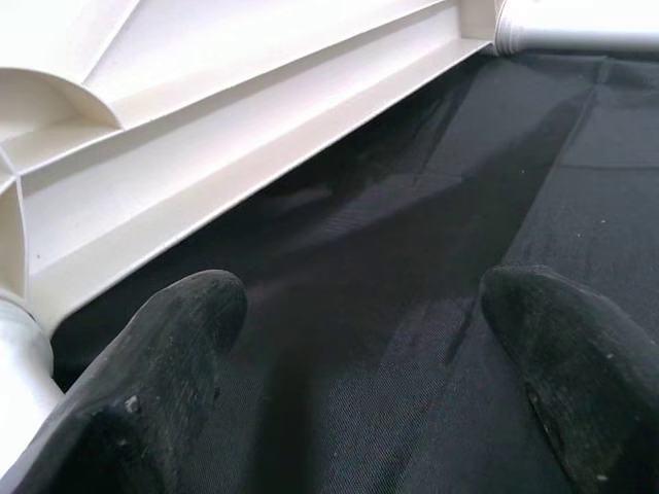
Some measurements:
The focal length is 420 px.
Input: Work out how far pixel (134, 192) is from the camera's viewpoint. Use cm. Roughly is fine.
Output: approx. 17 cm
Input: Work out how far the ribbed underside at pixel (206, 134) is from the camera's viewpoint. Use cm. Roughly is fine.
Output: approx. 20 cm
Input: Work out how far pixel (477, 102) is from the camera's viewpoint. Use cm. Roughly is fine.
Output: approx. 28 cm
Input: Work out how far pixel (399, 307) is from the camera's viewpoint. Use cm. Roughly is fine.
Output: approx. 16 cm
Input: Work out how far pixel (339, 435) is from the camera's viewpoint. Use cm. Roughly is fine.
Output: approx. 12 cm
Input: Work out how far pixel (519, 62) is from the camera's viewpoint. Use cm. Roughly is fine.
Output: approx. 33 cm
